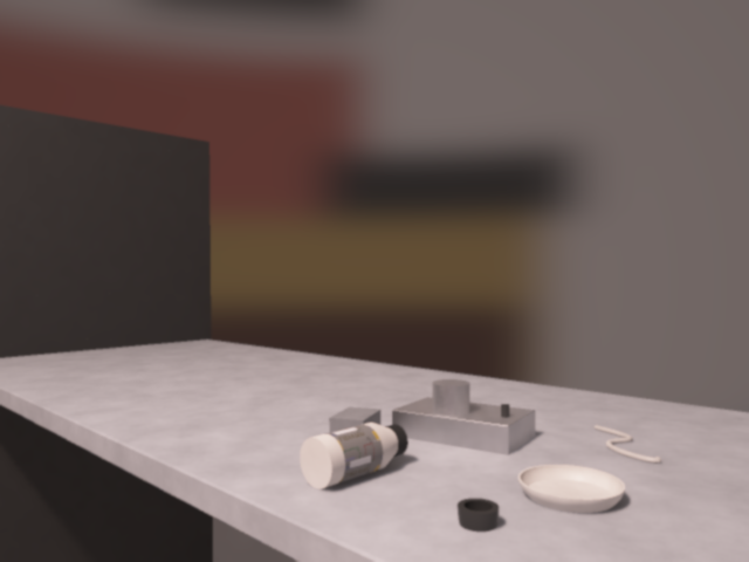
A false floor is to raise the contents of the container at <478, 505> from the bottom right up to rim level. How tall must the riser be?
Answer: 0.4 inches
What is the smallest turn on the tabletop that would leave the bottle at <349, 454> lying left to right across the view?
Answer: 45 deg
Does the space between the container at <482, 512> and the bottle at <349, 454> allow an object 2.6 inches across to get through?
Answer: Yep
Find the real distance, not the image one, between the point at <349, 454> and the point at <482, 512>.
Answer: 5.3 inches
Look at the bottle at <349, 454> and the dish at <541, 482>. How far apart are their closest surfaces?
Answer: 4.4 inches
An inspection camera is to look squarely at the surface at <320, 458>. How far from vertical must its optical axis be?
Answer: 90 deg
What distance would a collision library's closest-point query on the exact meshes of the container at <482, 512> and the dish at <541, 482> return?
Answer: 1.7 inches
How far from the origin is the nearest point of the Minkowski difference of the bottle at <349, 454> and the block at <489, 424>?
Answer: 3.0 inches
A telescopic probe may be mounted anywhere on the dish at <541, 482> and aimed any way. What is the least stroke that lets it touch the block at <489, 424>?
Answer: 2.9 inches
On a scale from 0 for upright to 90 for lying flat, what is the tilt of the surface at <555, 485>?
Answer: 89 deg
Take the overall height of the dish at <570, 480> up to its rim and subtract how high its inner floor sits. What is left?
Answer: 0.4 inches
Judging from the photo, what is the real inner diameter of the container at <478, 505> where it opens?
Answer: 0.8 inches
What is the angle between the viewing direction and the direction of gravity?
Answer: 90 deg
